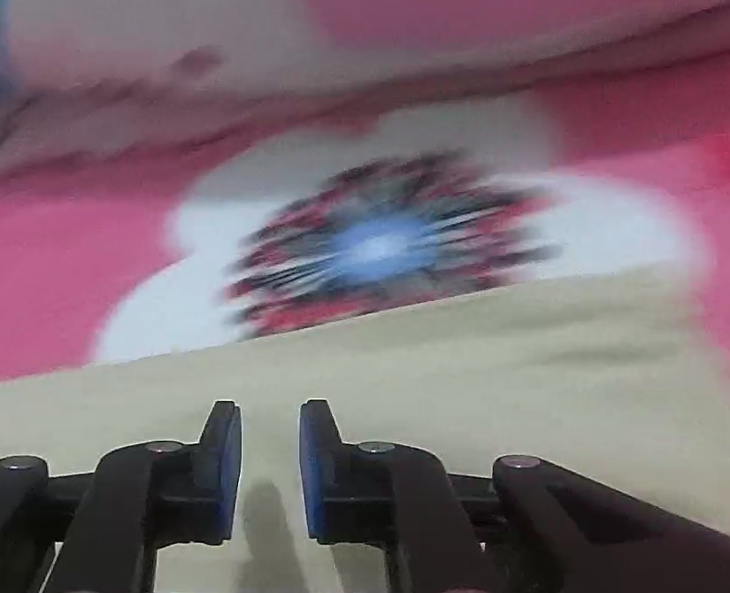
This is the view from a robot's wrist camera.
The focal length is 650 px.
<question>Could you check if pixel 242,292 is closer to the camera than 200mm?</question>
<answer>no</answer>
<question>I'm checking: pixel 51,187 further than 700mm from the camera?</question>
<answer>no</answer>
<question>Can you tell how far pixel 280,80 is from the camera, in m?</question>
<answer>0.318m</answer>
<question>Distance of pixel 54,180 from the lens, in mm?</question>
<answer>396mm</answer>
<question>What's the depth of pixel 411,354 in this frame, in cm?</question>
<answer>20.6cm</answer>
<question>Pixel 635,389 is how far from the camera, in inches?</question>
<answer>6.9in</answer>
